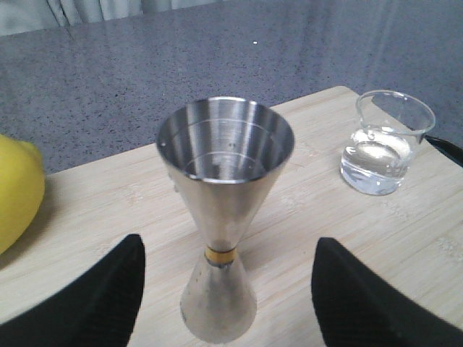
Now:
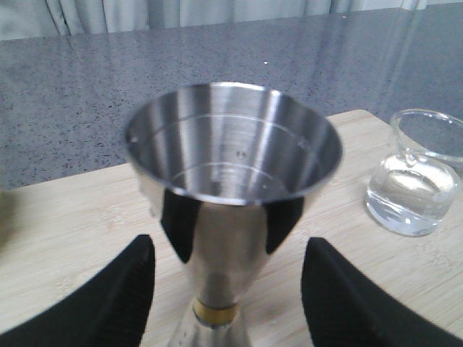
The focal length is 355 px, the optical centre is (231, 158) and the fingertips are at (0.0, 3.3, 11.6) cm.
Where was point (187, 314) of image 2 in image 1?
[200, 259]
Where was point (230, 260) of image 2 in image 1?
[228, 220]
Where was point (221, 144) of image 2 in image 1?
[218, 139]
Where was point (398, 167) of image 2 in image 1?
[365, 139]
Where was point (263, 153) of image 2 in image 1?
[247, 144]
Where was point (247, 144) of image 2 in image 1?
[236, 138]
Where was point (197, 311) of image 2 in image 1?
[207, 256]
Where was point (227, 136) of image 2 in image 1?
[222, 134]
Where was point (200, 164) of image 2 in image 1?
[204, 153]
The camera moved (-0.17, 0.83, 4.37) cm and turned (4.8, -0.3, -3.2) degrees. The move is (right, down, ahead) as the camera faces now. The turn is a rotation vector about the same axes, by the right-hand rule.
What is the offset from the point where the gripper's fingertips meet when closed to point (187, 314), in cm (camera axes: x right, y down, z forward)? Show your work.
Same point in image 1: (200, 259)
Lens distortion: small, but the parallax is too slight for a reliable depth
Depth: about 13.6 cm
Right of the camera = (x - centre x) * depth / focal length = (187 - 231) * 13.6 / 355 = -1.7 cm
Down from the camera = (y - centre y) * depth / focal length = (314 - 158) * 13.6 / 355 = 6.0 cm
Offset = (right, down, depth) - fingertips = (-1.7, 6.0, 13.6) - (0.0, 3.3, 11.6) = (-1.7, 2.7, 2.0) cm
If I closed now, would that point be between the fingertips? no
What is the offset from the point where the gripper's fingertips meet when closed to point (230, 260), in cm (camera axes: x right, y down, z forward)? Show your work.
Same point in image 1: (228, 220)
Lens distortion: small
Without the rotation = (228, 220) rotated by (-4.8, 0.3, 3.2) degrees = (225, 251)
Shift in y = 251 - 260 = -9 px, too small to triangulate
Depth: about 7.5 cm
Right of the camera = (x - centre x) * depth / focal length = (230 - 231) * 7.5 / 355 = 0.0 cm
Down from the camera = (y - centre y) * depth / focal length = (260 - 158) * 7.5 / 355 = 2.2 cm
Offset = (right, down, depth) - fingertips = (0.0, 2.2, 7.5) - (0.0, 3.3, 11.6) = (0.0, -1.1, -4.1) cm
If I closed now, would that point be between the fingertips? no
